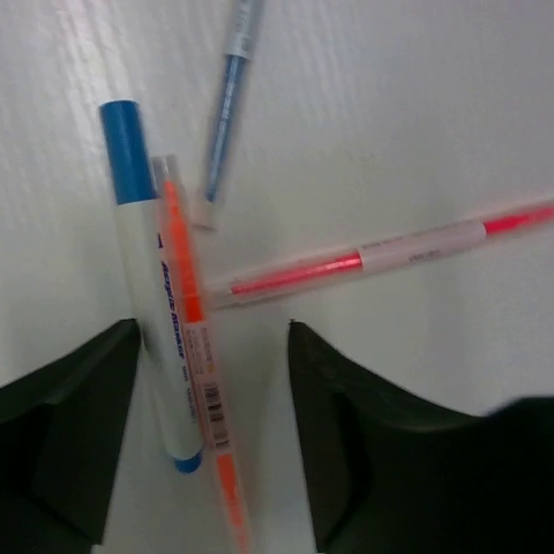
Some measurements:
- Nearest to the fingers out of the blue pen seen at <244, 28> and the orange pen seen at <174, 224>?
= orange pen
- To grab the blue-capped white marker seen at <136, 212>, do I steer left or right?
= left
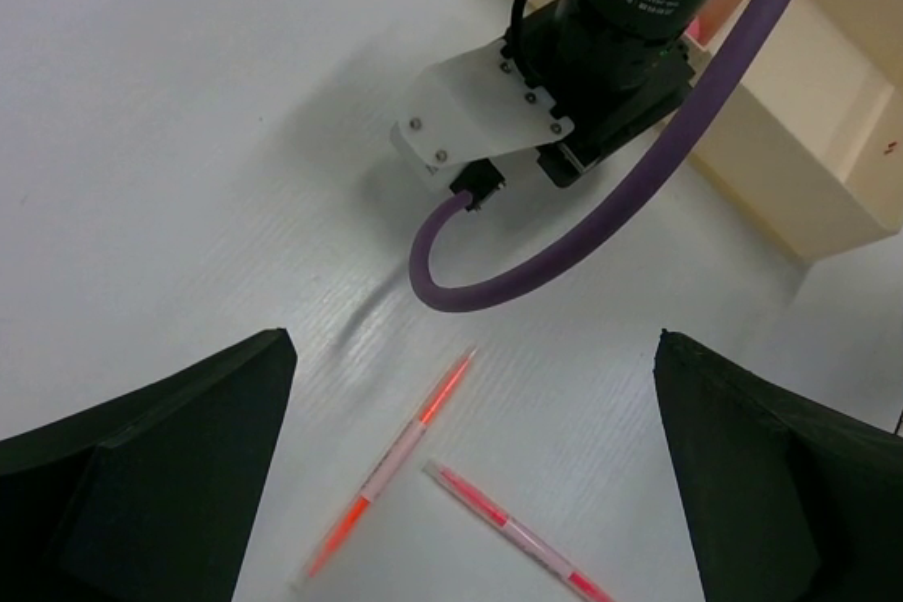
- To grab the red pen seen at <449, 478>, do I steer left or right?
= left
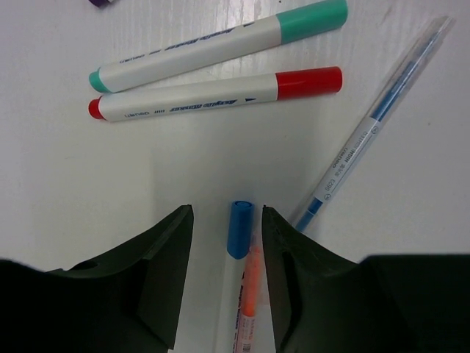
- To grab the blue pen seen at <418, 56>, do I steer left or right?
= right
